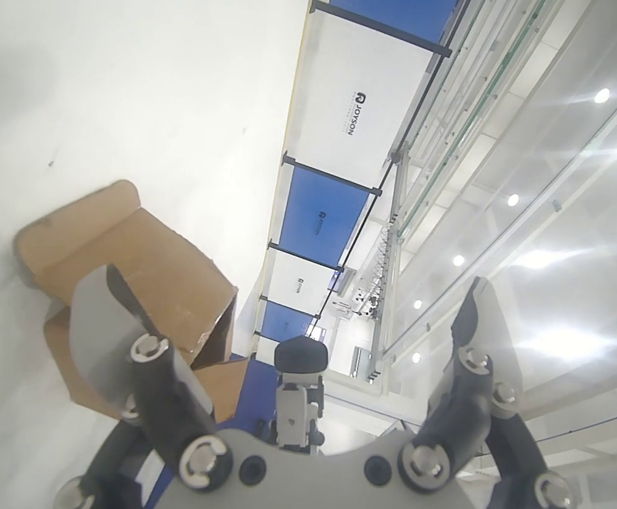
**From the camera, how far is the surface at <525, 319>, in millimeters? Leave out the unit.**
4963

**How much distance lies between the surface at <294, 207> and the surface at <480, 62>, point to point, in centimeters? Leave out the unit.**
400.0

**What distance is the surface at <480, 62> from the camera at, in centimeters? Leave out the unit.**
468.8

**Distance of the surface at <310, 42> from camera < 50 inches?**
Nope.

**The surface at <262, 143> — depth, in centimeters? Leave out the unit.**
42.8

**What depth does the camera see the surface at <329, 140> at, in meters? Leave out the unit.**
3.204

